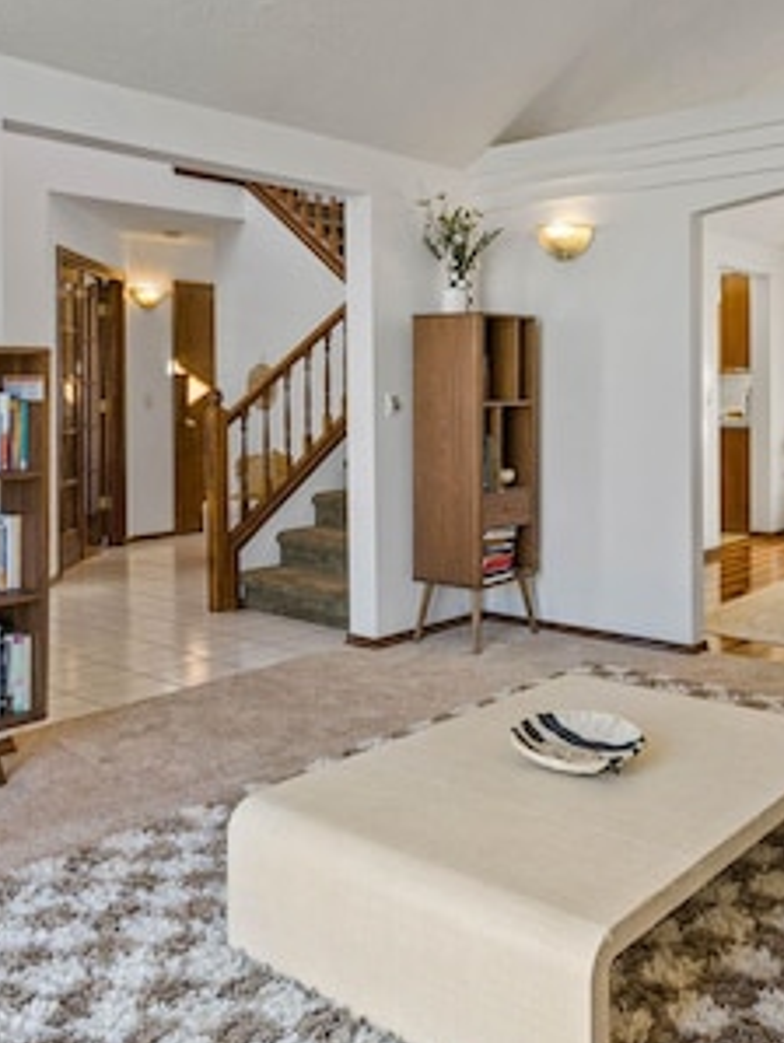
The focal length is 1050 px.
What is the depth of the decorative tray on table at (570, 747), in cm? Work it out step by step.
Endpoints: (511, 737), (646, 744)
True size ≈ 32.0 cm
Size in the image = sqrt((646 - 511)^2 + (744 - 737)^2) = 135 px
Distance from the camera = focal length * true size / size in the image = 1050 * 32.0 / 135 = 248.9 cm
